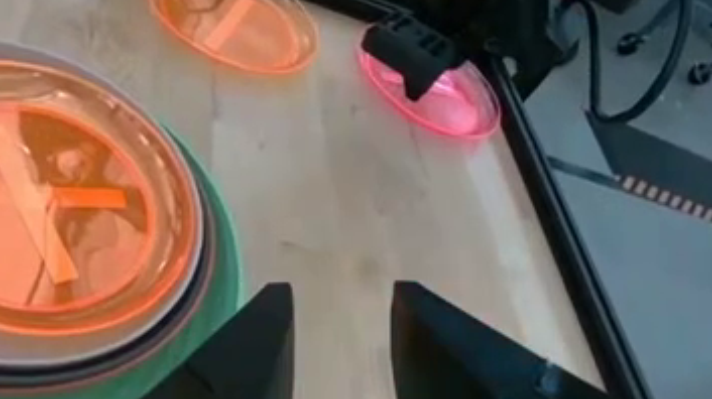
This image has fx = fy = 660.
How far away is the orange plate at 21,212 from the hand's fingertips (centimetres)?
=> 23.4
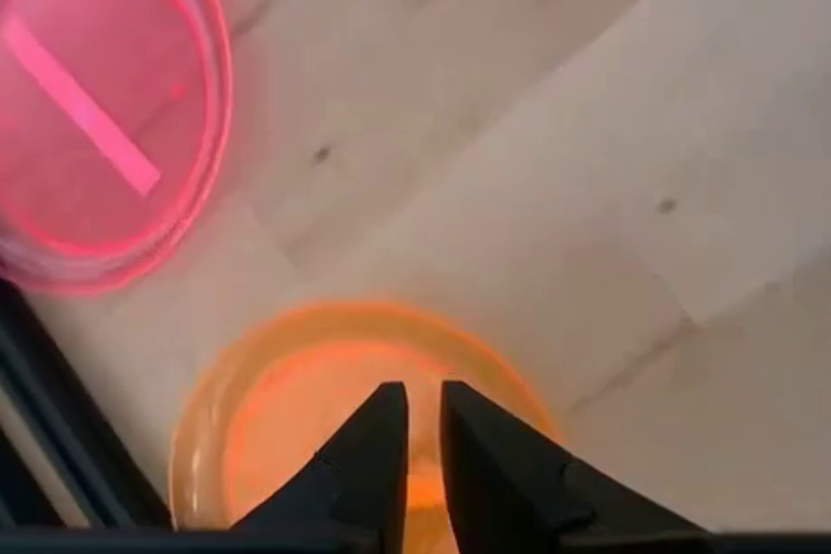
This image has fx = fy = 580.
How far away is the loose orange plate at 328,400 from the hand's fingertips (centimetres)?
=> 11.8
